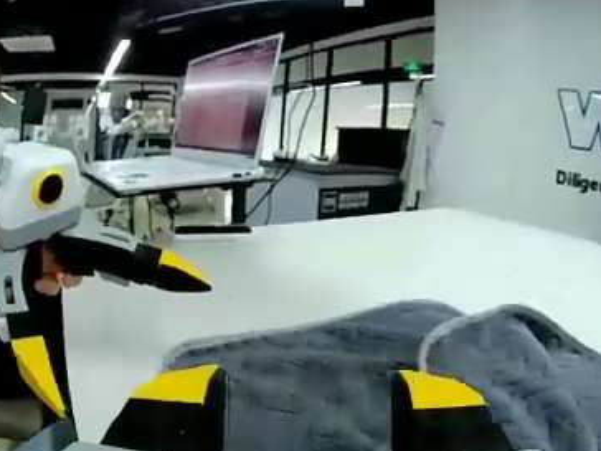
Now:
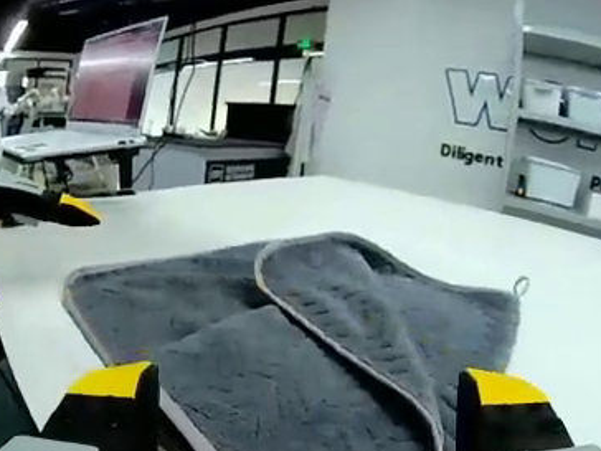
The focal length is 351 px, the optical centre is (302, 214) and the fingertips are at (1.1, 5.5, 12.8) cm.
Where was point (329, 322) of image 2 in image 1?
[514, 438]
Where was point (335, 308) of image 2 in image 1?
[517, 414]
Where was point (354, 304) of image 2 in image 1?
[534, 407]
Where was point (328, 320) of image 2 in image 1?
[512, 435]
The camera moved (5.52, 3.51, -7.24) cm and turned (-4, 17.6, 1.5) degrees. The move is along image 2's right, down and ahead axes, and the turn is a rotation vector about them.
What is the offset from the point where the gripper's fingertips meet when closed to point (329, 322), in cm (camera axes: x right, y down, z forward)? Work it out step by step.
In image 1: (514, 438)
Lens distortion: too large to triangulate
Depth ≈ 26.0 cm
Right of the camera ≈ 2.1 cm
Down from the camera ≈ 8.3 cm
Offset = (right, down, depth) - fingertips = (2.1, 8.3, 26.0) - (1.1, 5.5, 12.8) = (1.0, 2.8, 13.2) cm
Would closing now pinch that exact spot? no
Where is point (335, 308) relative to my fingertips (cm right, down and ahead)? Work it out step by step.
In image 1: (517, 414)
Lens distortion: too large to triangulate
Depth ≈ 28.0 cm
Right of the camera ≈ 2.8 cm
Down from the camera ≈ 7.7 cm
Offset = (right, down, depth) - fingertips = (2.8, 7.7, 28.0) - (1.1, 5.5, 12.8) = (1.7, 2.2, 15.2) cm
Would closing now pinch that exact spot? no
